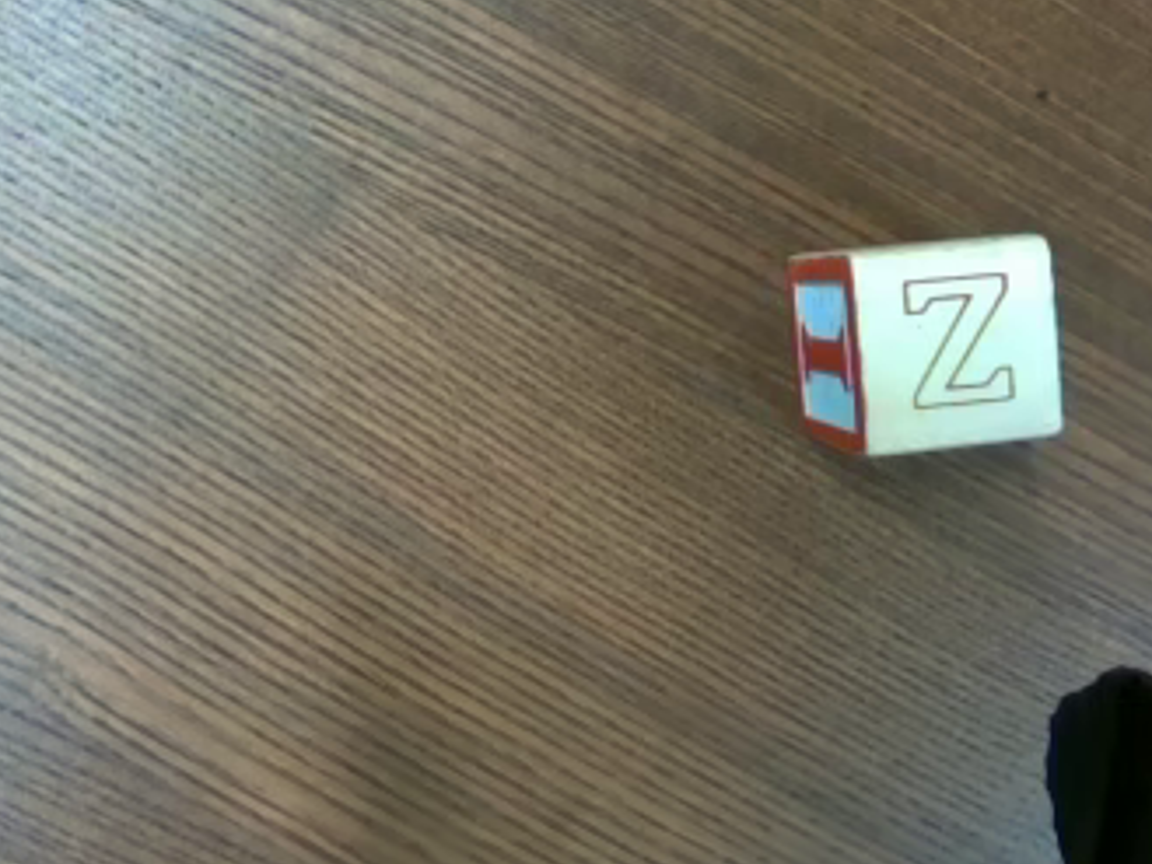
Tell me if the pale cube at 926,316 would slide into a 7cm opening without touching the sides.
Yep
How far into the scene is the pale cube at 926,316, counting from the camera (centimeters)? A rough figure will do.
16cm
